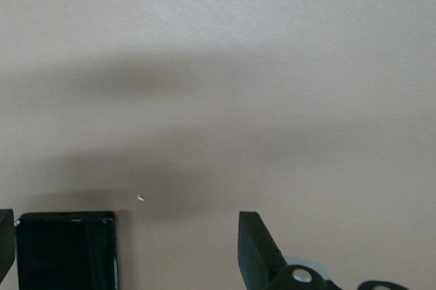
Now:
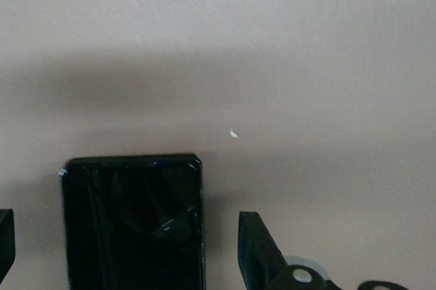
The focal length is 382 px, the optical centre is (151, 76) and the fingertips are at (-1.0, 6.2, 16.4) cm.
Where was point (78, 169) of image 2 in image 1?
[26, 223]
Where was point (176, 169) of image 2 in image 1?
[96, 226]
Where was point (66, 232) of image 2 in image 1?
[18, 275]
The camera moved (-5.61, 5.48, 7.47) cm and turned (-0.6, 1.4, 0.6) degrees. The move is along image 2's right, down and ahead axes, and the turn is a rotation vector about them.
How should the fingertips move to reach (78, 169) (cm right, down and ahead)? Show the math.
Match in image 1: (26, 223)
Lens distortion: small
Corrected for the turn = (26, 223) rotated by (0.6, -1.4, -0.6) degrees = (18, 221)
Shift in x = 18 − 78 = -60 px
Pixels from centre = 18 − 151 = -133 px
Depth = (focal length × move right − pixels from centre × move ahead) / shift = (382 × (-5.61) − (-133) × 7.47) / (-60) = (-2143.02 − (-993.51)) / (-60) = -1149.51 / (-60) = 19.2 cm
Right of the camera = (x − centre x) × depth / focal length = (78 − 151) × 19.2 / 382 = -3.7 cm
Down from the camera = (y − centre y) × depth / focal length = (169 − 76) × 19.2 / 382 = 4.7 cm
Offset = (right, down, depth) − fingertips = (-3.7, 4.7, 19.2) − (-1.0, 6.2, 16.4) = (-2.7, -1.5, 2.8) cm
Between the fingers? no
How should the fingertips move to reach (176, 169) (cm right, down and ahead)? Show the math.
Match in image 1: (96, 226)
Lens distortion: small
Corrected for the turn = (96, 226) rotated by (0.6, -1.4, -0.6) degrees = (88, 223)
Shift in x = 88 − 176 = -88 px
Pixels from centre = 88 − 151 = -63 px
Depth = (focal length × move right − pixels from centre × move ahead) / shift = (382 × (-5.61) − (-63) × 7.47) / (-88) = (-2143.02 − (-470.61)) / (-88) = -1672.41 / (-88) = 19.0 cm
Right of the camera = (x − centre x) × depth / focal length = (176 − 151) × 19.0 / 382 = 1.2 cm
Down from the camera = (y − centre y) × depth / focal length = (169 − 76) × 19.0 / 382 = 4.6 cm
Offset = (right, down, depth) − fingertips = (1.2, 4.6, 19.0) − (-1.0, 6.2, 16.4) = (2.2, -1.6, 2.6) cm
Between the fingers? no
